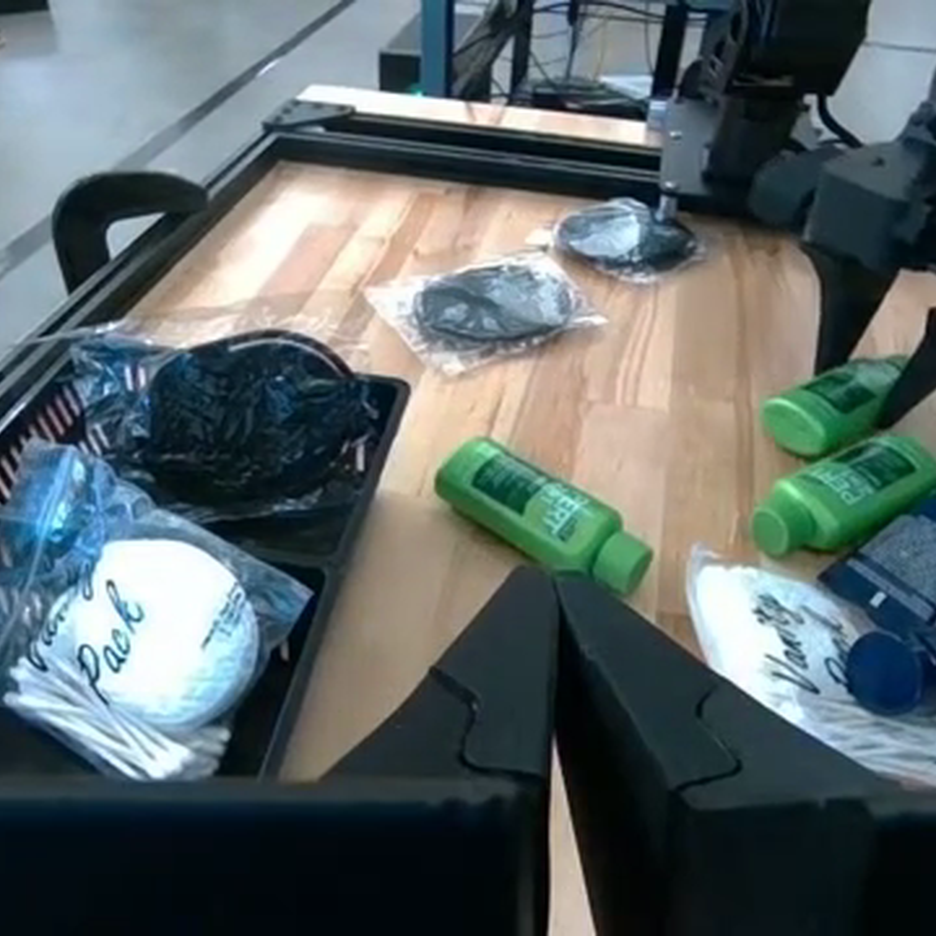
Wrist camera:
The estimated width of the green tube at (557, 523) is 4 centimeters.
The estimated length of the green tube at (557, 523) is 10 centimeters.
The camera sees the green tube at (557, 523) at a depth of 36 centimeters.
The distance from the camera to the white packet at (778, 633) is 30 centimeters.
